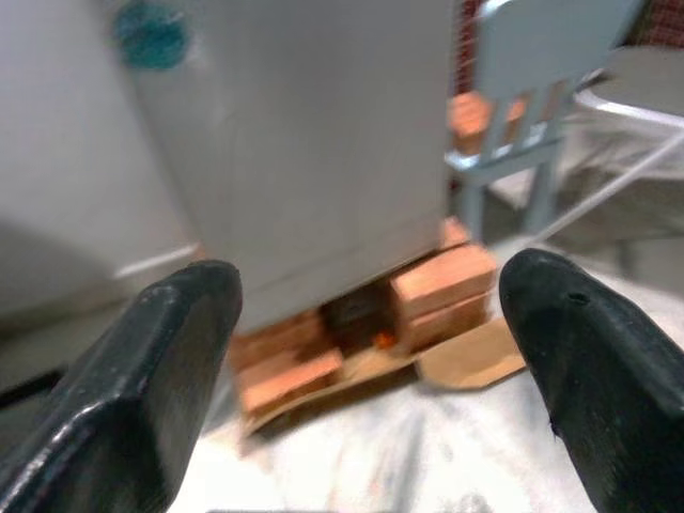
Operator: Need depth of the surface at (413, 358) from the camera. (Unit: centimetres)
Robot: Estimated at 82.8 centimetres.
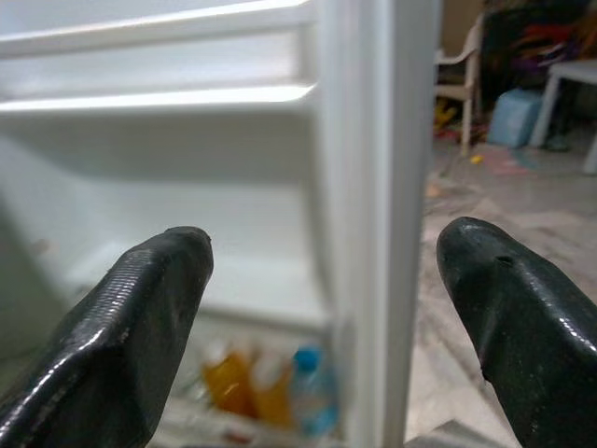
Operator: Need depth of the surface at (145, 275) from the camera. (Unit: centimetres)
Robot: Estimated at 6.8 centimetres.
